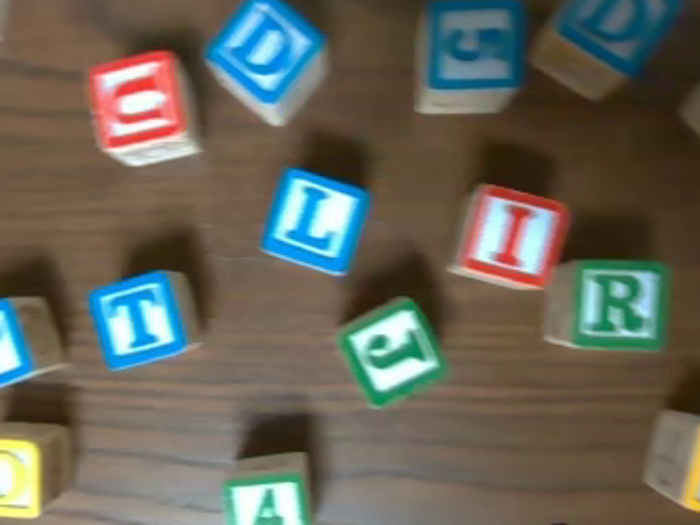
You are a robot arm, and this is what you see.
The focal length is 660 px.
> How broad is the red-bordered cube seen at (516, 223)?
3.3 cm
